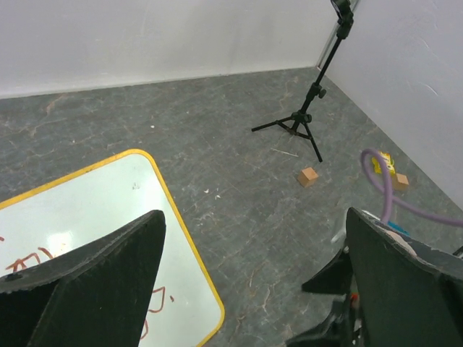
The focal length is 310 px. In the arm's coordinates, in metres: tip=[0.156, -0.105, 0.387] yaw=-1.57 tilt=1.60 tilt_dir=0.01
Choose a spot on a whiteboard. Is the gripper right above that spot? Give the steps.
Whiteboard: pixel (60, 216)
Where the gripper would land: below the image
Offset right in the image ≈ -0.160 m
Offset up in the image ≈ 0.098 m
Image right, in the arm's axes = (cos(yaw), sin(yaw)) = (cos(-1.57), sin(-1.57)) = (0.001, -1.000)
Image up, in the arm's axes = (-sin(yaw), cos(yaw)) = (1.000, 0.001)
Move = offset right * image right + offset up * image up = -0.160 * (0.001, -1.000) + 0.098 * (1.000, 0.001) = (0.098, 0.160) m
New position = tip + move = (0.156, -0.105) + (0.098, 0.160) = (0.254, 0.055) m
Length of the move = sqrt(0.098^2 + 0.160^2) = 0.188 m
Lined up (within 0.02 m)? 0.188 >= 0.02, so no
